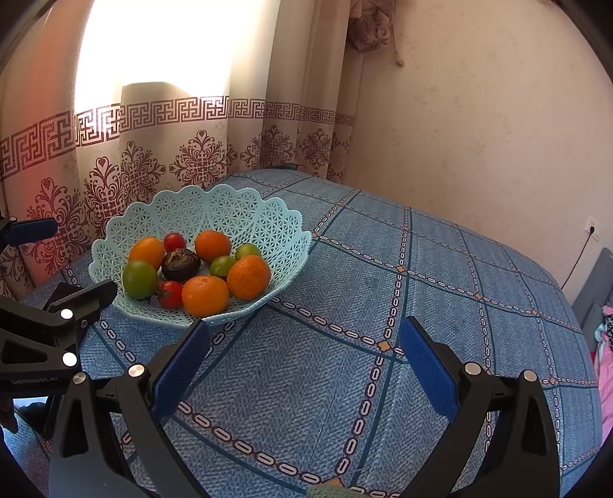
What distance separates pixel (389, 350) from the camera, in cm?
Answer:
Estimated at 18.7 cm.
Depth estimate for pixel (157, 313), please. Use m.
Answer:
It's 0.166 m away.
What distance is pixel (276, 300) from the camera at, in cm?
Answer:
It's about 21.6 cm away.
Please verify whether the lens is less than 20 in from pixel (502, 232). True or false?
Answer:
false
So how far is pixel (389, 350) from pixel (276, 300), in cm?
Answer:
Close to 11.3 cm.
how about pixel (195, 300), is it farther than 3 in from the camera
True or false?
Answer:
true
